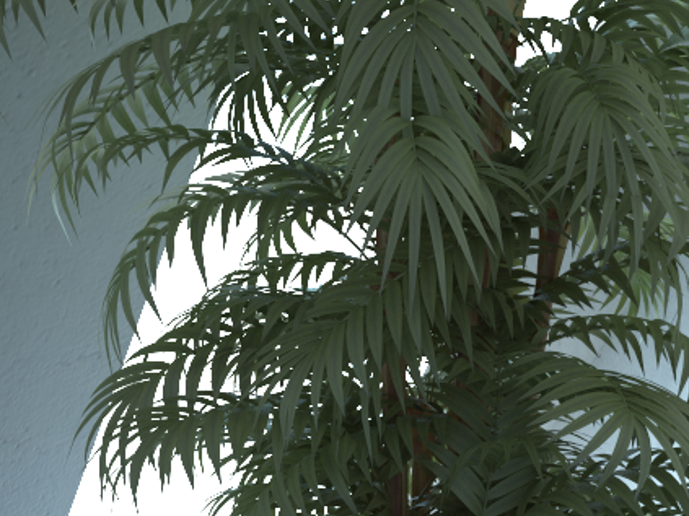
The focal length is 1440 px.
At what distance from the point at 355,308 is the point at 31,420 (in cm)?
149

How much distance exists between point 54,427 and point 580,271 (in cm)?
148

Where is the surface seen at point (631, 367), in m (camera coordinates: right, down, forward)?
(0.63, 0.24, 3.13)

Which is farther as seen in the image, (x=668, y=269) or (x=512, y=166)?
(x=668, y=269)

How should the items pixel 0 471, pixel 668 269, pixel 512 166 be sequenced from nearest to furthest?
pixel 512 166 < pixel 668 269 < pixel 0 471

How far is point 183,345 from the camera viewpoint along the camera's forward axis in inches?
57.7

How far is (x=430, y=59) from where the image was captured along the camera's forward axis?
1236mm

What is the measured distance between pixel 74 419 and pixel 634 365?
1.19 metres

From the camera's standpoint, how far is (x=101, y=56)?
227 centimetres

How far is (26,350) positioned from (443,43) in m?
1.57

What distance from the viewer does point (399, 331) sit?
1358 millimetres

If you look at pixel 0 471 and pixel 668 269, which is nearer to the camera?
pixel 668 269

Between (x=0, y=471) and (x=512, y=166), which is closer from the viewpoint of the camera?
(x=512, y=166)

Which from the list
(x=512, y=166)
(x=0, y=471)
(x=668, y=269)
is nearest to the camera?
(x=512, y=166)

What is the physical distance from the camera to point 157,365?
146cm

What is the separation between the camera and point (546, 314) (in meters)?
1.58

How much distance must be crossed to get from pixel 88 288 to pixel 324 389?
3.76ft

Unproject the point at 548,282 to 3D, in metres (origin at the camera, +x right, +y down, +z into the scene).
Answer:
(0.22, 0.03, 1.58)

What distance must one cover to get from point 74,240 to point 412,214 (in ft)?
4.62

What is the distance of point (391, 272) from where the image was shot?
1579mm

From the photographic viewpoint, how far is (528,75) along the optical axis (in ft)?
4.85

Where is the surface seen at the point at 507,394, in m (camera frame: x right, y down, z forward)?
(0.18, 0.15, 1.56)

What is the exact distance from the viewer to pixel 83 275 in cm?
255
